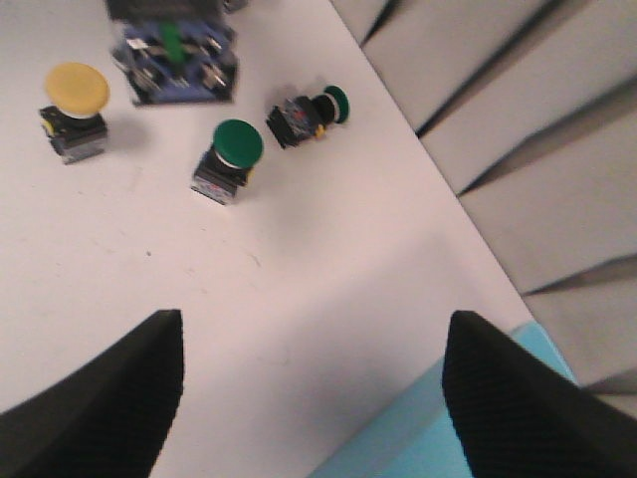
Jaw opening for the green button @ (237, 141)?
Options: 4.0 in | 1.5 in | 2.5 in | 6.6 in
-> 1.5 in
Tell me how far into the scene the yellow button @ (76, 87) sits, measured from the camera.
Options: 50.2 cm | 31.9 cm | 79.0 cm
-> 31.9 cm
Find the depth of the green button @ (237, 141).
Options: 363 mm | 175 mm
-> 363 mm
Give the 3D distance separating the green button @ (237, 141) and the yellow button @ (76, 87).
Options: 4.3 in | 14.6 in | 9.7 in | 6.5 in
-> 4.3 in
